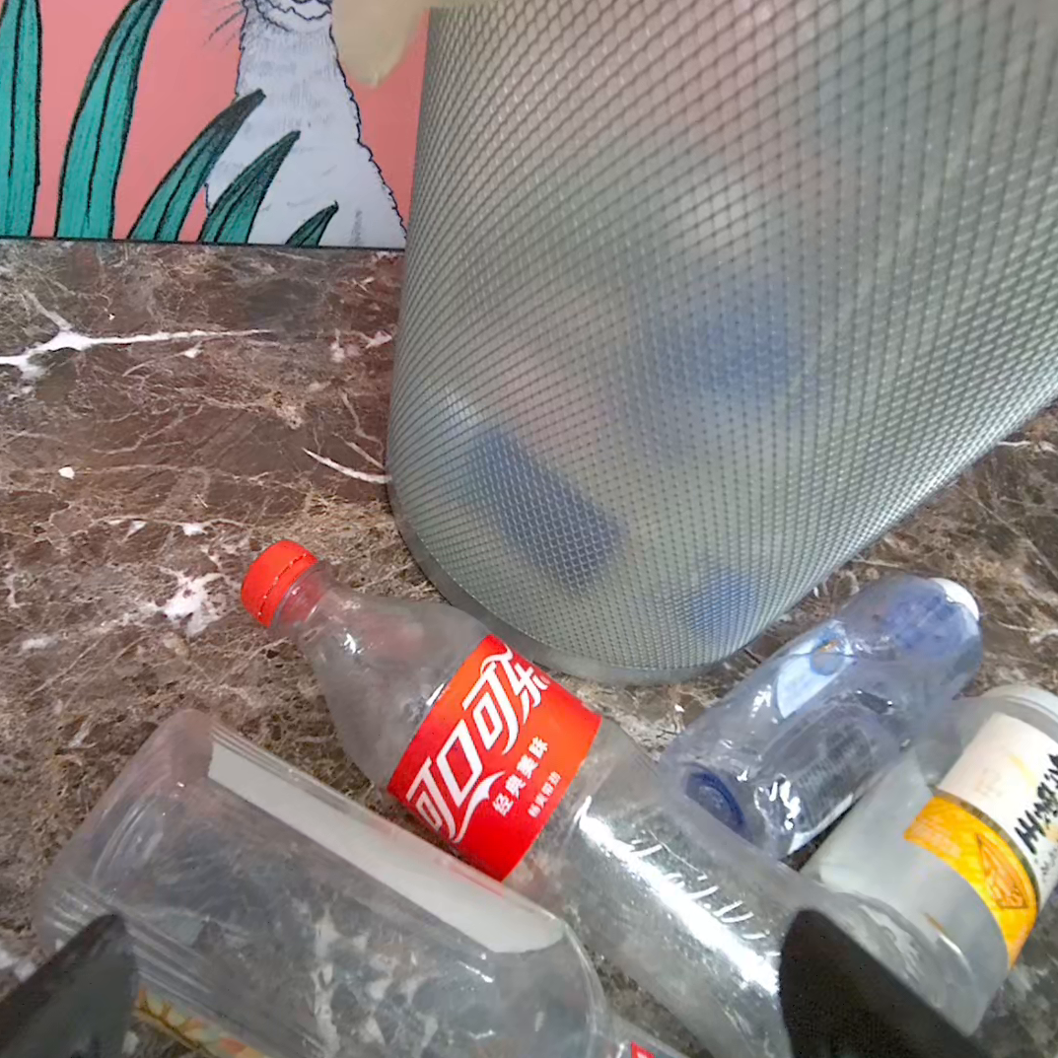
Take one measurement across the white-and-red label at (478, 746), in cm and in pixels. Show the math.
Real size ~ 4.5 cm
Endpoints: (429, 712), (558, 803)
Size in pixels = sqrt((558 - 429)**2 + (803 - 712)**2) = 158 px
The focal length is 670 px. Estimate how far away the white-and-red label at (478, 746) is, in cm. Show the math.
Depth = focal length * real size / size in pixels = 670 * 4.5 / 158 = 19.1 cm
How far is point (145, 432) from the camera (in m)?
0.316
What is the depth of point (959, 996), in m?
0.196
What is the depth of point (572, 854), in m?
0.195
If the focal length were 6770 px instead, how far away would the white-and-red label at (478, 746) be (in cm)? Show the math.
Depth = focal length * real size / size in pixels = 6770 * 4.5 / 158 = 192.8 cm
